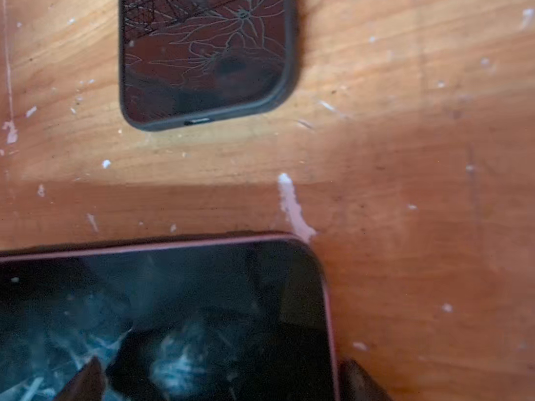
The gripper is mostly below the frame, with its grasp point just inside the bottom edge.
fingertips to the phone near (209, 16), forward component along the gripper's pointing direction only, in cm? That'd be 6.7 centimetres.
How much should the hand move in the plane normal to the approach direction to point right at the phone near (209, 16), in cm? Move 0.2 centimetres left and 8.7 centimetres up.
